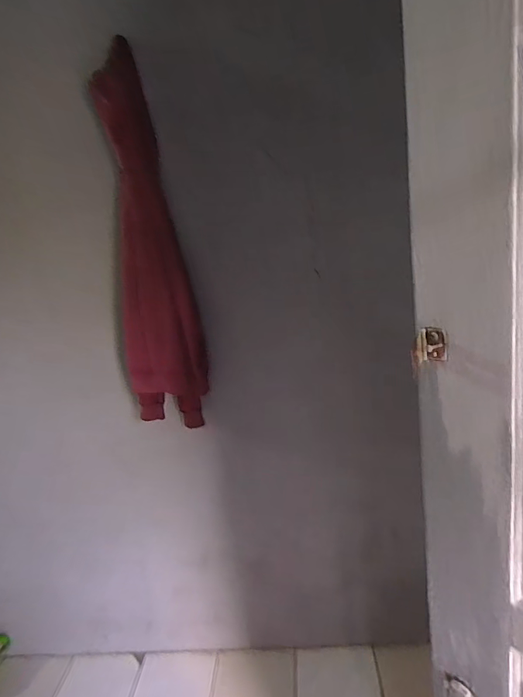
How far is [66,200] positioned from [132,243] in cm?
35.6

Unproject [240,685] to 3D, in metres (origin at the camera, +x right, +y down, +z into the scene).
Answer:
(-0.083, 1.348, 1.772)

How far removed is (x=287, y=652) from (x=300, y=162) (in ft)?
6.227

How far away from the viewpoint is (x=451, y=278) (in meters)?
0.424

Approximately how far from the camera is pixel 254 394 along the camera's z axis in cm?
169.3

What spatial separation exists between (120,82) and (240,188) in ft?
1.444

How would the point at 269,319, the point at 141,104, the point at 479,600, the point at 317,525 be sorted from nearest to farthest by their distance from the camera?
the point at 479,600
the point at 141,104
the point at 269,319
the point at 317,525

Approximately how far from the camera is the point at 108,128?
46.45 inches

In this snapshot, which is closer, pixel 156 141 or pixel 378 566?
pixel 156 141

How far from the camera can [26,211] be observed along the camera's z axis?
4.152ft

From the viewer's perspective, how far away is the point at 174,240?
4.391 ft

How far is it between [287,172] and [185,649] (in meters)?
1.898

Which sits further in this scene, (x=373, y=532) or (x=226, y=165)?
(x=373, y=532)

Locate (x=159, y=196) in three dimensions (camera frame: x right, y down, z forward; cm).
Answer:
(-29.9, -44.5, 129.9)

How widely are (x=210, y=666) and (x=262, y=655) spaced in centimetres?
21.7

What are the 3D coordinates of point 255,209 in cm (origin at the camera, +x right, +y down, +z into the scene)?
(-1.8, -45.9, 146.0)

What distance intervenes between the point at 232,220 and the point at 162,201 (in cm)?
23.6

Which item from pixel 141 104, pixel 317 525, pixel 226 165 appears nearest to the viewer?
pixel 141 104

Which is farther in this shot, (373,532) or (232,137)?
(373,532)

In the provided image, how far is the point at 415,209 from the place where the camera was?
43.4 centimetres

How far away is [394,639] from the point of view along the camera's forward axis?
1.724 m

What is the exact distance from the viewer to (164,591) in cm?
185.5

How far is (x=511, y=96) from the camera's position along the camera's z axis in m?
0.345
